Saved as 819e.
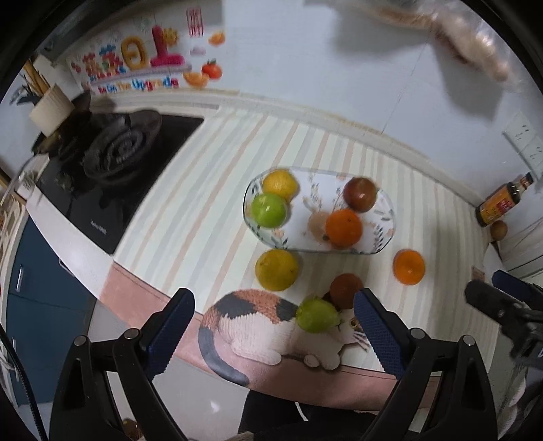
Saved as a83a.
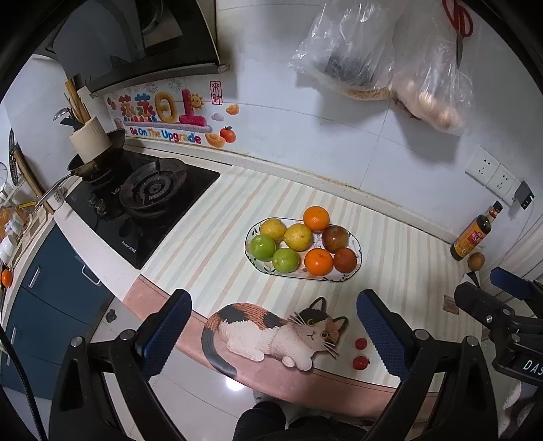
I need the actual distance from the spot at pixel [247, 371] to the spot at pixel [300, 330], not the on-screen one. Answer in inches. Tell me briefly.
5.4 inches
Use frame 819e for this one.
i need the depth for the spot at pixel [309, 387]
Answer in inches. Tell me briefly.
About 10.1 inches from the camera.
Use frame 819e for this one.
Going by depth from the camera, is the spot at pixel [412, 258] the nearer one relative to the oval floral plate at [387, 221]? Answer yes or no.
yes
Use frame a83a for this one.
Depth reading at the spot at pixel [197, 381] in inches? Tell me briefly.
Approximately 34.5 inches.
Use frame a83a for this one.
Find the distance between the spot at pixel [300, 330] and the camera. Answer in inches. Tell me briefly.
Its depth is about 15.2 inches.
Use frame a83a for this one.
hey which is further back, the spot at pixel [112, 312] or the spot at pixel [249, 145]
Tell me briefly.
My answer is the spot at pixel [112, 312].
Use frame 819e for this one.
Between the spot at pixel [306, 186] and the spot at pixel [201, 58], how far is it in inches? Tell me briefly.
Approximately 16.4 inches.
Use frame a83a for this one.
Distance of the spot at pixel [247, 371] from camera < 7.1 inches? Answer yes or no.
no
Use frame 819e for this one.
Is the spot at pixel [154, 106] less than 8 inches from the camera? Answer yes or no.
no
